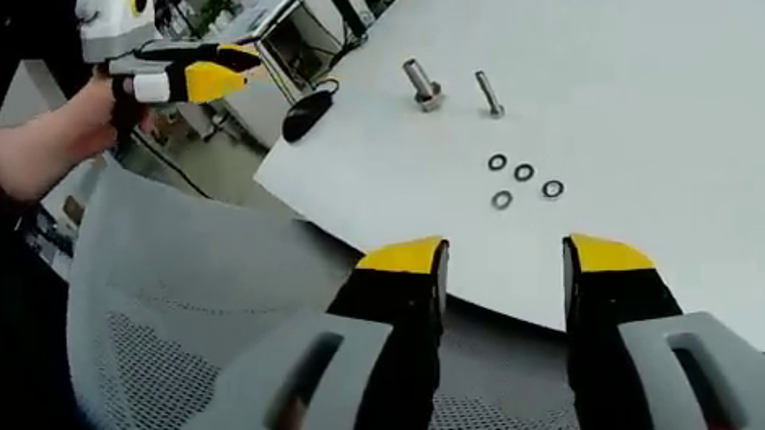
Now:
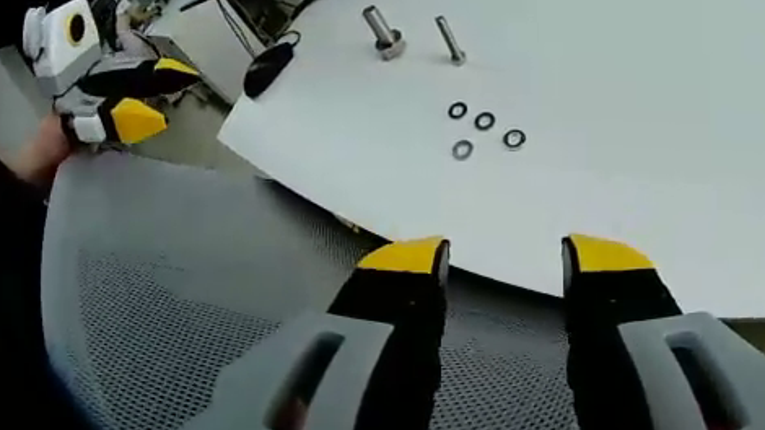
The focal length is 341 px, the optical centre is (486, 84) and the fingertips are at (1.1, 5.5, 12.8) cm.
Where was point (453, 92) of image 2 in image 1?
[492, 144]
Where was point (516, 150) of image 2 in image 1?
[555, 200]
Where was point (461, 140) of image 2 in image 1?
[501, 191]
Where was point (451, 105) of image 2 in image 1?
[491, 157]
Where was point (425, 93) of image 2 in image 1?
[465, 145]
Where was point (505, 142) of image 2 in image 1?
[544, 193]
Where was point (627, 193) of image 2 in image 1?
[661, 236]
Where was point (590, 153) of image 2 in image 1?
[626, 200]
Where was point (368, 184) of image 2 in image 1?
[408, 231]
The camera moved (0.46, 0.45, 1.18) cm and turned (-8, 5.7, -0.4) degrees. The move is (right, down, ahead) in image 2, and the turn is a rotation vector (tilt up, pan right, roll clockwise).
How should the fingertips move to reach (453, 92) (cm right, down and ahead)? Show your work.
In image 1: (492, 144)
Lens distortion: small
Corrected for the turn = (492, 144) rotated by (8, -5.7, 0.4) degrees = (458, 96)
Parallax in x = 458 - 453 = 5 px, too small to triangulate
Depth by eye ~ 33.7 cm
Right of the camera = (x - centre x) * depth / focal length = (453 - 486) * 33.7 / 341 = -3.3 cm
Down from the camera = (y - centre y) * depth / focal length = (92 - 84) * 33.7 / 341 = 0.8 cm
From the fingertips = (right, down, depth) - fingertips = (-3.3, 0.8, 33.7) - (1.1, 5.5, 12.8) = (-4.4, -4.7, 20.9) cm
Would the fingertips close on that exact spot? no
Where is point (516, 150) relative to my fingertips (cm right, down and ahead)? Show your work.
In image 1: (555, 200)
Lens distortion: small
Corrected for the turn = (555, 200) rotated by (8, -5.7, 0.4) degrees = (518, 148)
Parallax in x = 518 - 516 = 2 px, too small to triangulate
Depth by eye ~ 27.6 cm
Right of the camera ~ 2.5 cm
Down from the camera ~ 5.5 cm
From the fingertips = (right, down, depth) - fingertips = (2.5, 5.5, 27.6) - (1.1, 5.5, 12.8) = (1.4, 0.0, 14.8) cm
Would the fingertips close on that exact spot? no
